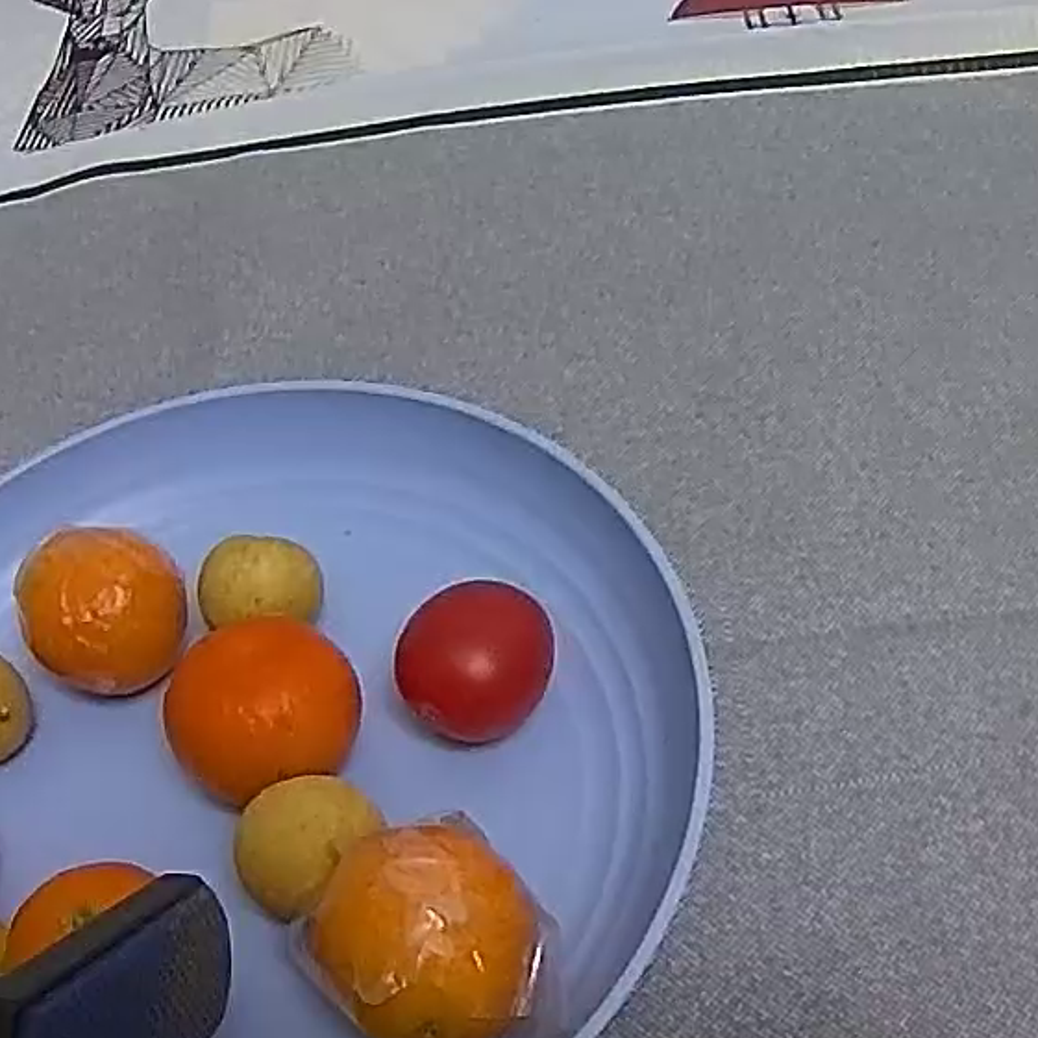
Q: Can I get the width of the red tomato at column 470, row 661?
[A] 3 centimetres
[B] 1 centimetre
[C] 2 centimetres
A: A
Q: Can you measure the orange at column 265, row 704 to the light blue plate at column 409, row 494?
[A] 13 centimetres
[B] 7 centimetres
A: B
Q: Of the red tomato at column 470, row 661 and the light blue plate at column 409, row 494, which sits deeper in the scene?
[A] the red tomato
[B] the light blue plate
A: B
